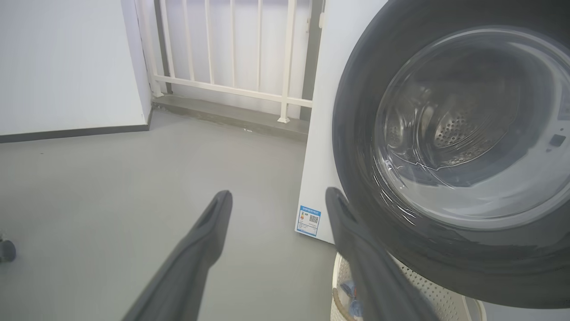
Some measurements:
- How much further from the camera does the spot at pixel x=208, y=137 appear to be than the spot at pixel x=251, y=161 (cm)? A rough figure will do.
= 16
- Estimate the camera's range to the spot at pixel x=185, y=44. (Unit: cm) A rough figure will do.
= 132
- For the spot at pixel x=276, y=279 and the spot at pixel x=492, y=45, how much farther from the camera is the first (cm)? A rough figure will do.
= 22
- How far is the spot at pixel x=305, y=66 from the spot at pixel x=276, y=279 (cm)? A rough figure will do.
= 100
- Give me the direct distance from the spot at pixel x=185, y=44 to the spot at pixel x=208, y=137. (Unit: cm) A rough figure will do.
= 62
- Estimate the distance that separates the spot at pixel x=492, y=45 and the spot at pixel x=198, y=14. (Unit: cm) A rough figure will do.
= 133
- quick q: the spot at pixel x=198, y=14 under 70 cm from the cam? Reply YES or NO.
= NO
